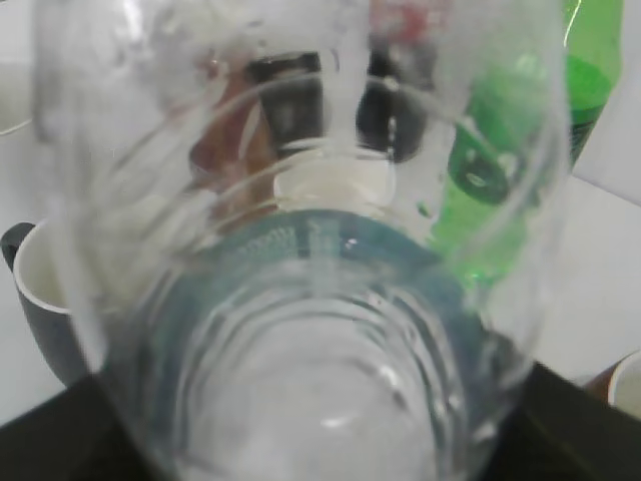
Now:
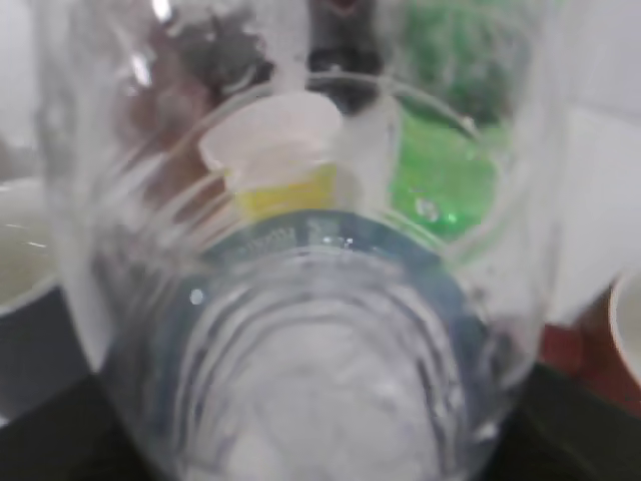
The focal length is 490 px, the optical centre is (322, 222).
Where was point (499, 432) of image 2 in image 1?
on the gripper
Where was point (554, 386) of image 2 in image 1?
on the gripper
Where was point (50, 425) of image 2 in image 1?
on the gripper
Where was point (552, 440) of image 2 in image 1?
on the gripper
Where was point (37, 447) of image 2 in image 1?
on the gripper
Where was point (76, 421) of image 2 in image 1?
on the gripper
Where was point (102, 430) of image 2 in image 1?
on the gripper
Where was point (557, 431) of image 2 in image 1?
on the gripper
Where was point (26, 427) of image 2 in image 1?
on the gripper
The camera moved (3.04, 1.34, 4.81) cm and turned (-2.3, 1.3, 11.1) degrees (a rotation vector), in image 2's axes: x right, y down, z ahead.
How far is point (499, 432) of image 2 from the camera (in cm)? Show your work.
In image 1: it moves with the camera, so can't triangulate
Estimated depth ~ 6.9 cm
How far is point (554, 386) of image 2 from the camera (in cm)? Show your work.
In image 1: it moves with the camera, so can't triangulate
Estimated depth ~ 7.7 cm
